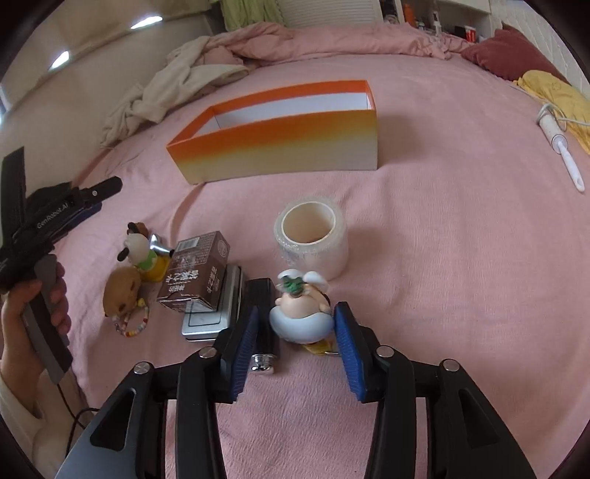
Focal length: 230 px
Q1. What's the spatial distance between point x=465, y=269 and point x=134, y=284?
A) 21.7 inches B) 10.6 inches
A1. B)

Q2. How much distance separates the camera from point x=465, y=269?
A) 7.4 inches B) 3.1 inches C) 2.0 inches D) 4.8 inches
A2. D)

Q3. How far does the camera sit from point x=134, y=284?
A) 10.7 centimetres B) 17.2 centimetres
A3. B)

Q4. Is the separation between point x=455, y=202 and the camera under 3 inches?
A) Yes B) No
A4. B)

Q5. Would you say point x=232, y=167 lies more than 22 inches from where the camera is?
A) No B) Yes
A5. A)

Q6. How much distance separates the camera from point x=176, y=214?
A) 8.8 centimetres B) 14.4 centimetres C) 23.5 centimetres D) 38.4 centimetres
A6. C)

